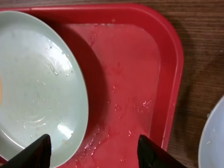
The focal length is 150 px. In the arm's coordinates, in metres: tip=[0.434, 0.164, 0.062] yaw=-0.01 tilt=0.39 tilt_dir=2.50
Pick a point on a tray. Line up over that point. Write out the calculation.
Tray: pixel (134, 81)
Where the gripper would land: (115, 106)
Error right in the image ≈ 0.017 m
Error up in the image ≈ 0.027 m
Image right, in the arm's axes = (cos(yaw), sin(yaw)) = (cos(-0.01), sin(-0.01)) = (1.000, -0.010)
Image up, in the arm's axes = (-sin(yaw), cos(yaw)) = (0.010, 1.000)
Move = error right × image right + error up × image up = 0.017 × (1.000, -0.010) + 0.027 × (0.010, 1.000) = (0.017, 0.027) m
Target = tip + move = (0.434, 0.164) + (0.017, 0.027) = (0.451, 0.191) m
Length of the move = √(0.017² + 0.027²) = 0.032 m
Lined up before the move (within 0.02 m)? 0.032 ≥ 0.02, so no
